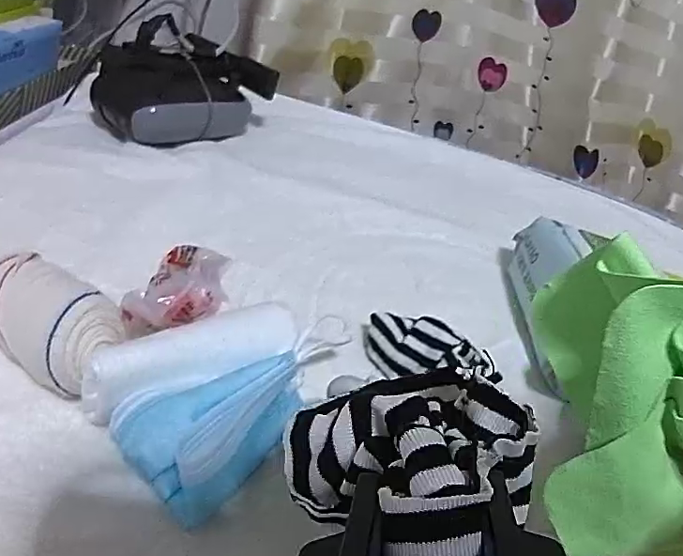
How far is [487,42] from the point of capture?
2.436 ft

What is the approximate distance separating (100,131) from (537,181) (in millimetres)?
459

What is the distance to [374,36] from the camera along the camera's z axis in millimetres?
717

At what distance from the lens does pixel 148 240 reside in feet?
1.161

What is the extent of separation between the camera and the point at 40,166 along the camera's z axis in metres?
0.409

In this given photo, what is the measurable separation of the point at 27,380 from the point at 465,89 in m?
0.693

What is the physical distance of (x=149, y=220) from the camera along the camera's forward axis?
1.229 ft

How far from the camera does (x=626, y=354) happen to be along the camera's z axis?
4.84 inches

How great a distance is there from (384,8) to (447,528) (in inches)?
28.58

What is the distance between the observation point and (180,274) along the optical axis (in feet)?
0.827

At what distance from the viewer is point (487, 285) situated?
15.66 inches

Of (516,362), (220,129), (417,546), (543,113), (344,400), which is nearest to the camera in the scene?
(417,546)

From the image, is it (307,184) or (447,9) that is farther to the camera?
(447,9)

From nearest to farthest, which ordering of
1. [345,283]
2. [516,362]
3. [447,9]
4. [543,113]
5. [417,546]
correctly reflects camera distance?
1. [417,546]
2. [516,362]
3. [345,283]
4. [447,9]
5. [543,113]

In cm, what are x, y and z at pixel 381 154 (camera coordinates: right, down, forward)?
(3.7, -12.3, 56.5)

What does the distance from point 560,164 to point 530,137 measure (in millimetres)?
69

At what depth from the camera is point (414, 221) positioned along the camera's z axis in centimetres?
45.7

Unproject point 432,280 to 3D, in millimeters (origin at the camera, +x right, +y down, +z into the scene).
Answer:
(61, 1, 386)

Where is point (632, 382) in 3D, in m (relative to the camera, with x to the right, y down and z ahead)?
(0.069, 0.024, 0.124)

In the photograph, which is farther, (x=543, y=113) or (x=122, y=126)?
(x=543, y=113)

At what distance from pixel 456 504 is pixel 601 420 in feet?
0.180

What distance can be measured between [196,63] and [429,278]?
295 millimetres

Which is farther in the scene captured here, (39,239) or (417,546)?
(39,239)
